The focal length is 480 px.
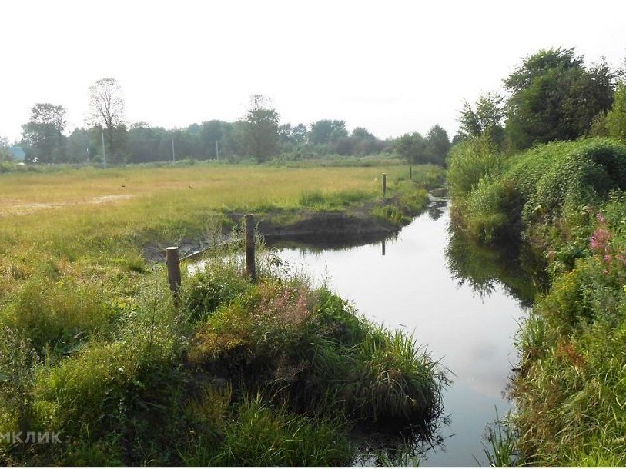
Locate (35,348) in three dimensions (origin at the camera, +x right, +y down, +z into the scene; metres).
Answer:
(-3.28, 1.35, 5.65)

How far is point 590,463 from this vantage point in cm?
395

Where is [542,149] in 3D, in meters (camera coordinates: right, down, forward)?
(9.05, -3.36, 19.07)

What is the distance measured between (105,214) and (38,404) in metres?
12.8

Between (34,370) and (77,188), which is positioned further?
(77,188)

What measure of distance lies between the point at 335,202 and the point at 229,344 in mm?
15369

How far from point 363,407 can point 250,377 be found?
138 cm

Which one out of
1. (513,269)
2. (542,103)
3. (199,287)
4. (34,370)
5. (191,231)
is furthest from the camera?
(542,103)

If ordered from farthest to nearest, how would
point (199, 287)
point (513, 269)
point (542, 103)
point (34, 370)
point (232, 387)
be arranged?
point (542, 103) > point (513, 269) > point (199, 287) > point (232, 387) > point (34, 370)

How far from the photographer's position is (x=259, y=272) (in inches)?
318

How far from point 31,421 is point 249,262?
4180 millimetres

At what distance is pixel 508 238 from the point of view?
54.3 ft

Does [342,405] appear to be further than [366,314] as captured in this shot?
No

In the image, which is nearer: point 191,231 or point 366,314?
point 366,314

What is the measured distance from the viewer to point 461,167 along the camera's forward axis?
21.6 metres

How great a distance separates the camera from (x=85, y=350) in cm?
506

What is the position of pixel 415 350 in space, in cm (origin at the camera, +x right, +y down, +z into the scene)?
(140, 159, 658)

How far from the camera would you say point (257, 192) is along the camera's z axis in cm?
2286

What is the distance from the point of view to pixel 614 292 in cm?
577

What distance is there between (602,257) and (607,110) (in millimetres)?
17141

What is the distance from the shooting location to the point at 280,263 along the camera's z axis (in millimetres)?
8668

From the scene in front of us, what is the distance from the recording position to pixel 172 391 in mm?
4833

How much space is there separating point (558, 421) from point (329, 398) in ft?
8.02
